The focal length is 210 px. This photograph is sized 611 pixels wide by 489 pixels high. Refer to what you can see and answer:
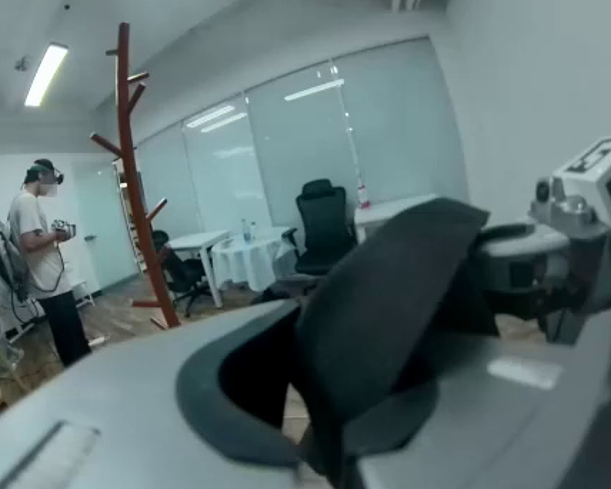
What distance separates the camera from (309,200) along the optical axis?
222.0 cm

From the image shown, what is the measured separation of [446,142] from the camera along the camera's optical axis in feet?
6.214

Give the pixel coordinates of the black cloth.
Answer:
(387, 305)

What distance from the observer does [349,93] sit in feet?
6.421

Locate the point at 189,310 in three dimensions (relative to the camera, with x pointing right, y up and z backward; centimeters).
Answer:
(-136.7, -83.9, -240.1)

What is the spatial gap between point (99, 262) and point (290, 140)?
13.074 feet

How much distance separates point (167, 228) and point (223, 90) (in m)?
2.331

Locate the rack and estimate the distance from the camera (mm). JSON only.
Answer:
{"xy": [129, 175], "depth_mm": 425}

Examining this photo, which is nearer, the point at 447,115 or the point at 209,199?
the point at 447,115

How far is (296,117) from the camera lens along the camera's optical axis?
7.136 feet

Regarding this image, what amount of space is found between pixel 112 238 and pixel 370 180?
4.571m

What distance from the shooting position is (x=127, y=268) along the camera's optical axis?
360.4cm

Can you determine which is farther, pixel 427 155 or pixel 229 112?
pixel 229 112

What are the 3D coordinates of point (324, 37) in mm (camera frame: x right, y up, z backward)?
(256, 2327, -1758)

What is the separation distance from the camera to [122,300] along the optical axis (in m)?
2.828

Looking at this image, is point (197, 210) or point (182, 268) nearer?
point (182, 268)

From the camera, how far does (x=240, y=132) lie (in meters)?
2.376

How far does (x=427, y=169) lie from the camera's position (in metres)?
2.041

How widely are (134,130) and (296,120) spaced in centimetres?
301.6
